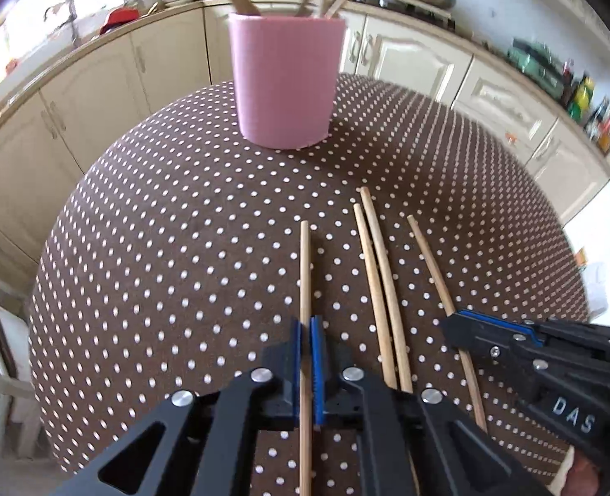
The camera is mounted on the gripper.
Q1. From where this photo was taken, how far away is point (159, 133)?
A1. It's 0.190m away.

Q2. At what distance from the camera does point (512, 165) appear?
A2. 0.226m, roughly.

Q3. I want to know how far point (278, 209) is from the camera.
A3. Estimated at 0.154m.

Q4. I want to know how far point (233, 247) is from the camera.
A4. 0.139m from the camera.

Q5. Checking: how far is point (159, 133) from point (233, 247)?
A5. Close to 0.151m.

